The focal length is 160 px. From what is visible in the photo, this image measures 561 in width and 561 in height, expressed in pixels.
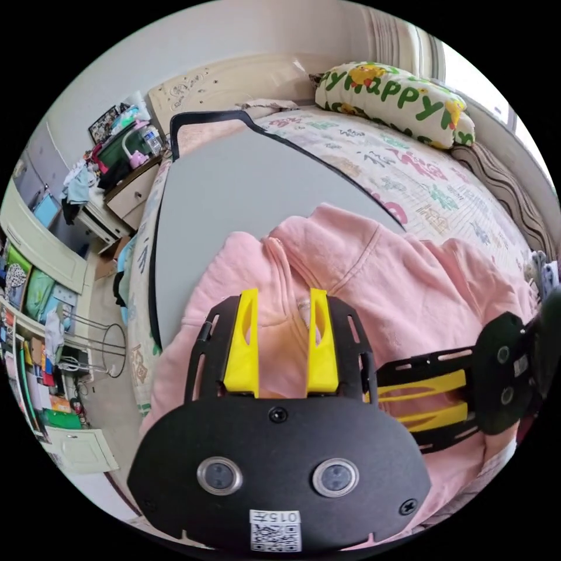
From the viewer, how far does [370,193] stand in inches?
12.73

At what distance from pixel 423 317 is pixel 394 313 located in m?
0.06

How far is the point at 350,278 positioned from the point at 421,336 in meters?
0.12

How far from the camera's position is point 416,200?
11.83 inches

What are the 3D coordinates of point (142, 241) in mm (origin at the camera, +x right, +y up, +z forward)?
(-437, 137, 387)

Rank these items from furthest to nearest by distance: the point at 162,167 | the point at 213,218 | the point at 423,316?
the point at 162,167, the point at 213,218, the point at 423,316

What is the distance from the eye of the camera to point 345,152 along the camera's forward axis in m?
0.43

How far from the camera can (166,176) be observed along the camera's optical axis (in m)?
0.56

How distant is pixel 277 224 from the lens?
0.973ft

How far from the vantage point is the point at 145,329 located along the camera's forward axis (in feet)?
0.86

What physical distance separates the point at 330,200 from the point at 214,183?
349mm

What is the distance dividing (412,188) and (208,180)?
61.5cm

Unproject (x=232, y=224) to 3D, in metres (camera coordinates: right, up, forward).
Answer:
(-0.103, 0.127, 0.315)

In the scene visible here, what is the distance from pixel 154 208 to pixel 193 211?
10.26 inches

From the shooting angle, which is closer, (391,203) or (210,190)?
(391,203)

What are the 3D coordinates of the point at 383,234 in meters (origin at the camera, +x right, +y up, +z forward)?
(0.143, 0.074, 0.202)

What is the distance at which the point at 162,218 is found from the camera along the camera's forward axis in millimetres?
381

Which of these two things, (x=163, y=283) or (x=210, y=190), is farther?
(x=210, y=190)

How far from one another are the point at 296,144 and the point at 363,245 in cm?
56.9

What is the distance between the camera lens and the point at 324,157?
0.42 meters

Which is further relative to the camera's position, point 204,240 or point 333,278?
point 204,240

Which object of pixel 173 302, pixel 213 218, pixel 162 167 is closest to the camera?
pixel 173 302

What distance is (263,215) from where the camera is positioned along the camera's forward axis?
313 mm
